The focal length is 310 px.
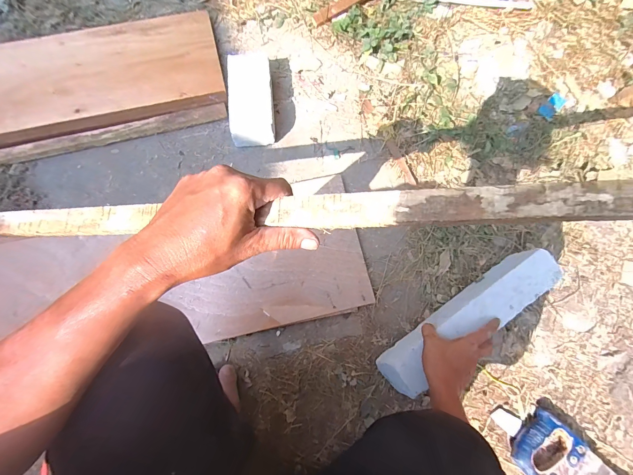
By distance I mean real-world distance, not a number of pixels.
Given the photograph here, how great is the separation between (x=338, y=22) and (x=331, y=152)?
1.216 feet

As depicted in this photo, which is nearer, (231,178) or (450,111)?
(231,178)

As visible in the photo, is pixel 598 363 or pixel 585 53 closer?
pixel 598 363

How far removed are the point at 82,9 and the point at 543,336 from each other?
1404 millimetres

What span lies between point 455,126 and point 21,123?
3.363 feet

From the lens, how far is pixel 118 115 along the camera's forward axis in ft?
2.37

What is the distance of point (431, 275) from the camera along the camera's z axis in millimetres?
662

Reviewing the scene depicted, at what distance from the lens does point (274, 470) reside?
57.0 centimetres

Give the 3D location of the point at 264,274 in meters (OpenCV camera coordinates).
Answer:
(-0.109, 0.078, 0.644)

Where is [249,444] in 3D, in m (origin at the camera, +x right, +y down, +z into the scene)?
(-0.109, 0.337, 0.498)

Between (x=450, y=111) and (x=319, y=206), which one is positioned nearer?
(x=319, y=206)

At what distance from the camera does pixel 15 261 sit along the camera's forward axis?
0.69 meters

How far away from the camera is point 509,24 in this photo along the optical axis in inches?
33.24

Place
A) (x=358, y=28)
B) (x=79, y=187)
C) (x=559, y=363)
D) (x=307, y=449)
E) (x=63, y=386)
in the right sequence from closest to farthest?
(x=63, y=386)
(x=307, y=449)
(x=559, y=363)
(x=79, y=187)
(x=358, y=28)

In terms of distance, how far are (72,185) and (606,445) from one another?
1283 millimetres

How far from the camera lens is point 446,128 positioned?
2.442ft

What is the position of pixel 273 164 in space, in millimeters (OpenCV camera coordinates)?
(-104, -176, 733)

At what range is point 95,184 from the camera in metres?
0.71

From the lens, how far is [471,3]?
0.86m

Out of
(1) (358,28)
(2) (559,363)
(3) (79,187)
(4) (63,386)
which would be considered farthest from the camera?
(1) (358,28)

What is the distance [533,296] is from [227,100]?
0.77 metres

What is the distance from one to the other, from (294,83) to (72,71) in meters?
0.55

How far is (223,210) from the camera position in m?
0.24
